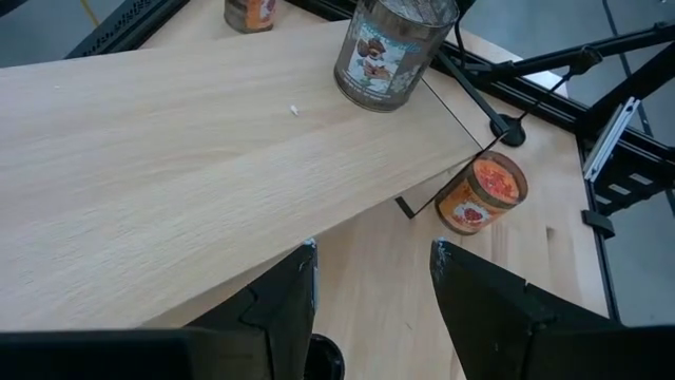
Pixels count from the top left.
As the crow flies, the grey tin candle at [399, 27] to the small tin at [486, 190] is 225 millimetres.
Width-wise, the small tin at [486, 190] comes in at 69 millimetres.
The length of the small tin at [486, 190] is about 114 millimetres.
